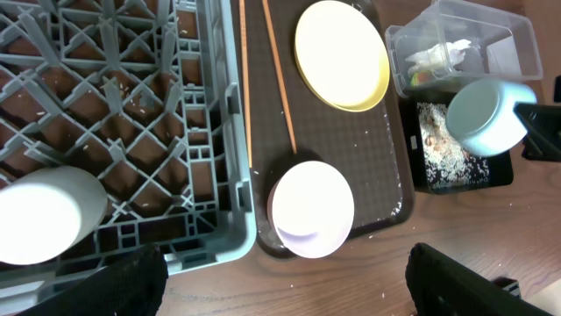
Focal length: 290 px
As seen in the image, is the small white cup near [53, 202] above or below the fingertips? Above.
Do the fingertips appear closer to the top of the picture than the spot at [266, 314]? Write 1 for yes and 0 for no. 1.
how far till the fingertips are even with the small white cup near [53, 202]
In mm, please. 93 mm.
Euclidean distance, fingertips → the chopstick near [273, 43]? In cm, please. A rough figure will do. 38 cm.
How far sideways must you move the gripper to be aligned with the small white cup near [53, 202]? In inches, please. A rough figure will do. 6 in left.
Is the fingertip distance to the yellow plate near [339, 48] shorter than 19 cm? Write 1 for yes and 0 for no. 0
